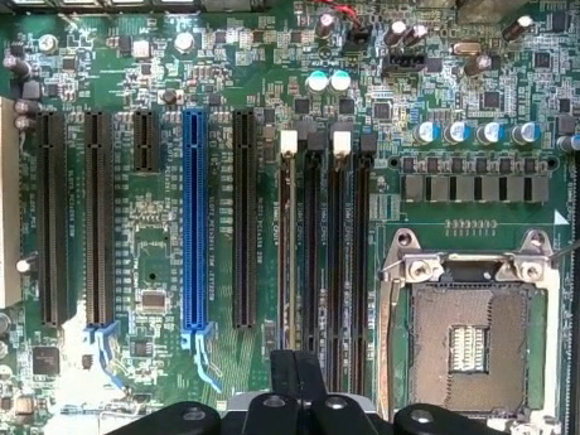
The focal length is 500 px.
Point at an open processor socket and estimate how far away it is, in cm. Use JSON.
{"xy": [470, 342], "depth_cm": 21.1}
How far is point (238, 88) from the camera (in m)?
0.210
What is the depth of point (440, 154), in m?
0.209
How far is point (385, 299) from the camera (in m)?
0.211
